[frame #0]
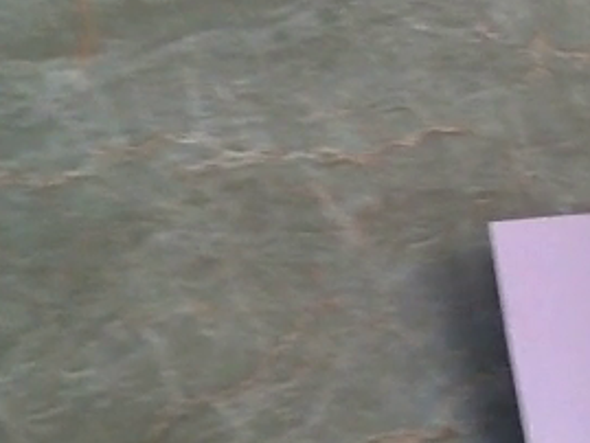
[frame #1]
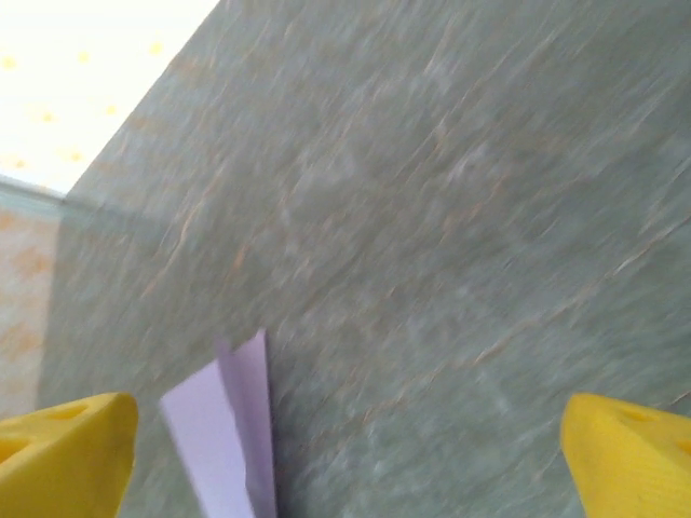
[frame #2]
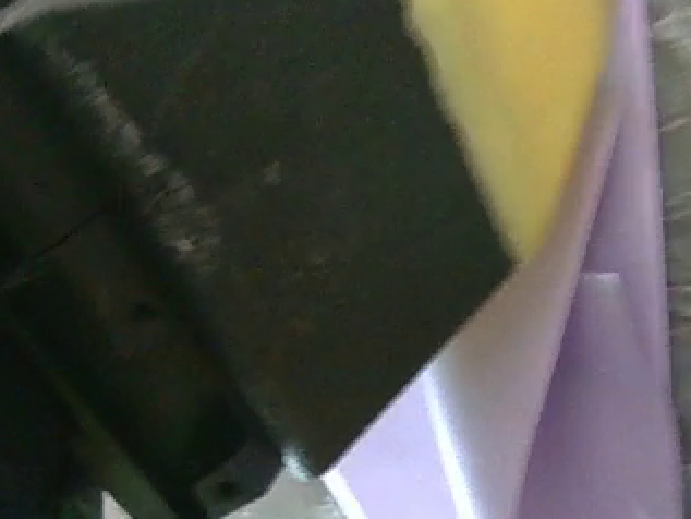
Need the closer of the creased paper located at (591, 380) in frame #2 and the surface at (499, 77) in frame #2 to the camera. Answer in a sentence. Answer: In the depth comparison of the creased paper located at (591, 380) in frame #2 and the surface at (499, 77) in frame #2, the closer one is the surface at (499, 77) in frame #2.
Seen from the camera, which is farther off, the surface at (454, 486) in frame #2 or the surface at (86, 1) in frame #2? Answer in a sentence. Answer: Of the surface at (454, 486) in frame #2 and the surface at (86, 1) in frame #2, the camera is farther from the surface at (454, 486) in frame #2.
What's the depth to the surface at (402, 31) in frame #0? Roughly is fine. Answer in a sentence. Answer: Looking through the camera, the surface at (402, 31) in frame #0 is about 18 cm away.
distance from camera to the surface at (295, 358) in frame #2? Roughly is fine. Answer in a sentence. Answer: The estimated depth of the surface at (295, 358) in frame #2 from the camera is 9 cm.
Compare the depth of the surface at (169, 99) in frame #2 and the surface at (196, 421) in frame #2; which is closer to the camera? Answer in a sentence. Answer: Of the surface at (169, 99) in frame #2 and the surface at (196, 421) in frame #2, the lower depth value goes to the surface at (169, 99) in frame #2.
